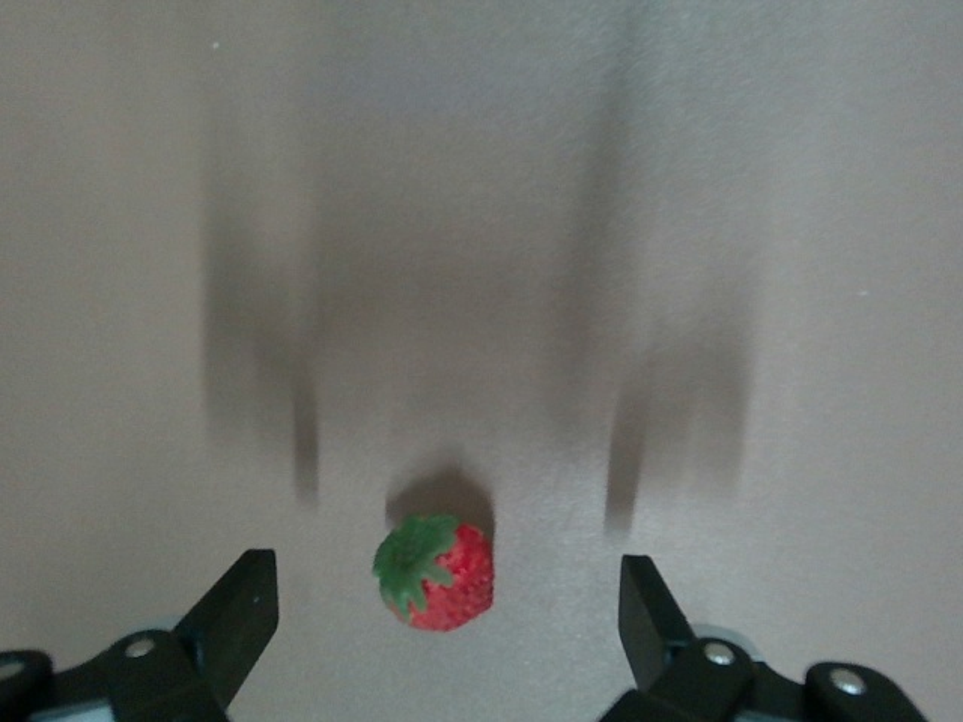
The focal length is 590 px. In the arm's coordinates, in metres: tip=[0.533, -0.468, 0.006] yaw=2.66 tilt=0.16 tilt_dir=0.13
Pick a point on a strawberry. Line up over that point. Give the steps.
Strawberry: pixel (434, 572)
Spot straight below the gripper: (449, 587)
Error right in the image ≈ -0.001 m
Error up in the image ≈ 0.012 m
Image right, in the arm's axes = (cos(yaw), sin(yaw)) = (cos(2.66), sin(2.66)) = (-0.886, 0.463)
Image up, in the arm's axes = (-sin(yaw), cos(yaw)) = (-0.463, -0.886)
Move = error right * image right + error up * image up = -0.001 * (-0.886, 0.463) + 0.012 * (-0.463, -0.886) = (-0.005, -0.011) m
New position = tip + move = (0.533, -0.468) + (-0.005, -0.011) = (0.528, -0.479) m
Length of the move = sqrt((-0.005)^2 + (-0.011)^2) = 0.012 m
Lined up before moving (within 0.02 m)? 0.012 < 0.02, so yes
